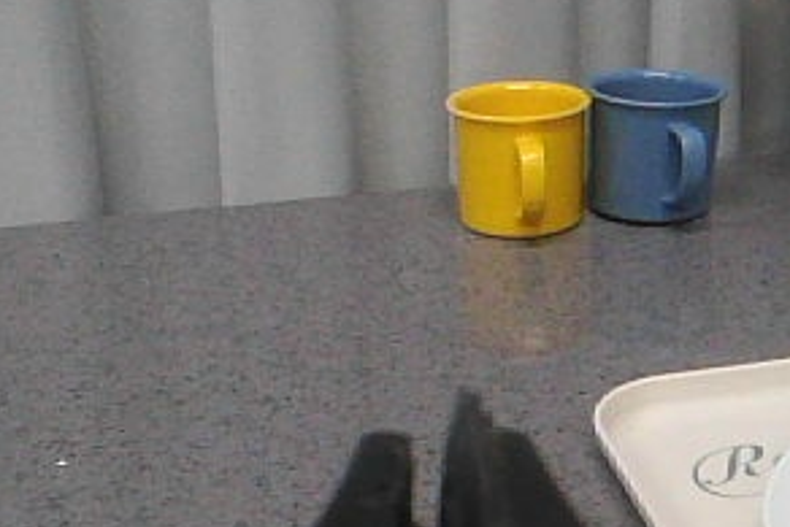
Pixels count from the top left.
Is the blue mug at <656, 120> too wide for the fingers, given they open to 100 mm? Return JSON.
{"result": false}
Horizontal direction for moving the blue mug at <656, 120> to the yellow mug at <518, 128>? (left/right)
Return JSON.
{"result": "left"}
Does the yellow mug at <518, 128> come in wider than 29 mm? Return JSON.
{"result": true}
